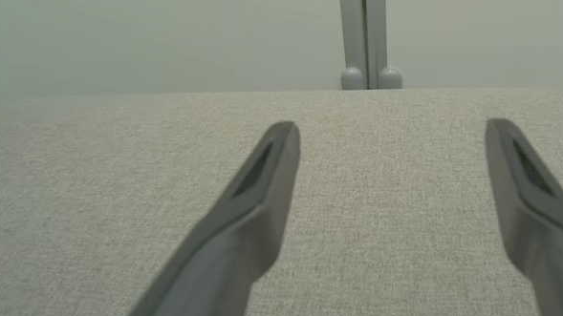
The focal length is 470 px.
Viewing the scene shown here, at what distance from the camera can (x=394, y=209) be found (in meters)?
0.302

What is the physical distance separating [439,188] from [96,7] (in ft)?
2.463

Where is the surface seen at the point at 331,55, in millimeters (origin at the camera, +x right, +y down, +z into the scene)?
(84, -178, 813)

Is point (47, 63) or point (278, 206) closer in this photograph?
point (278, 206)

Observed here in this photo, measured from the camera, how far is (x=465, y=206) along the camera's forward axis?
0.294m

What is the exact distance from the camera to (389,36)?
0.763 metres

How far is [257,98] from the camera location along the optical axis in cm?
47.7

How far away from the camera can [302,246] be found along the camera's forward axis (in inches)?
11.39

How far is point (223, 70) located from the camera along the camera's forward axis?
87.7cm

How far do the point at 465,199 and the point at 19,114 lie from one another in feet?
1.425

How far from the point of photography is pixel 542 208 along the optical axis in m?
0.079

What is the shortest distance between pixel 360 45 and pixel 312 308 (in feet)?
1.996

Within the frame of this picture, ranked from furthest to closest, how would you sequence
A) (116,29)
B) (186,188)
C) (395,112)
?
(116,29) > (395,112) > (186,188)

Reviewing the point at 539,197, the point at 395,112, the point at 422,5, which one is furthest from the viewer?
the point at 422,5

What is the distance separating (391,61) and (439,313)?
61.1 cm

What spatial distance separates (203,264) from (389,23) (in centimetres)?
73.7

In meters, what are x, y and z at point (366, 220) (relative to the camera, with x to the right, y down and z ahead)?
(0.053, 0.039, 0.299)

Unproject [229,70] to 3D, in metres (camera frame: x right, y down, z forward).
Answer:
(-0.093, -0.160, 0.874)

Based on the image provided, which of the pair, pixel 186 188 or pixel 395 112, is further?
pixel 395 112

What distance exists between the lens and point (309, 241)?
0.292m

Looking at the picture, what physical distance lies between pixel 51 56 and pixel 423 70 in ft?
2.246

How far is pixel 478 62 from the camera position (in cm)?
74.8

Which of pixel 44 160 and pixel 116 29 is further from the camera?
pixel 116 29
